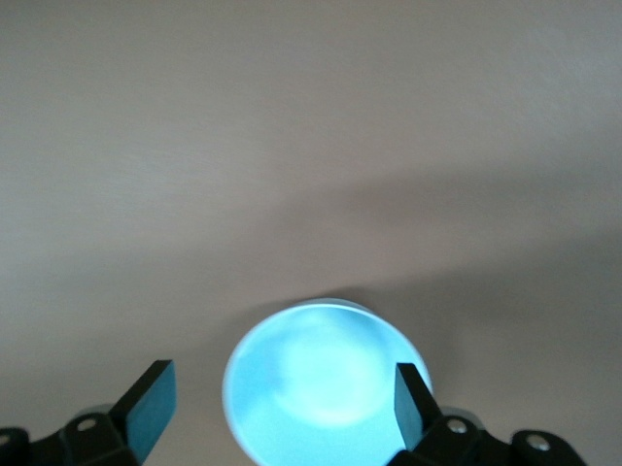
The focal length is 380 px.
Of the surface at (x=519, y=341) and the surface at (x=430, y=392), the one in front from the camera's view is the surface at (x=430, y=392).
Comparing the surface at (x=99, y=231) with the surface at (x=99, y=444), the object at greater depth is the surface at (x=99, y=231).
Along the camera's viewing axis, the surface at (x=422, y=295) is 25 cm out.
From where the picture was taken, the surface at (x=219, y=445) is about 28 cm away.
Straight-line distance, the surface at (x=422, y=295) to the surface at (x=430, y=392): 13 cm.
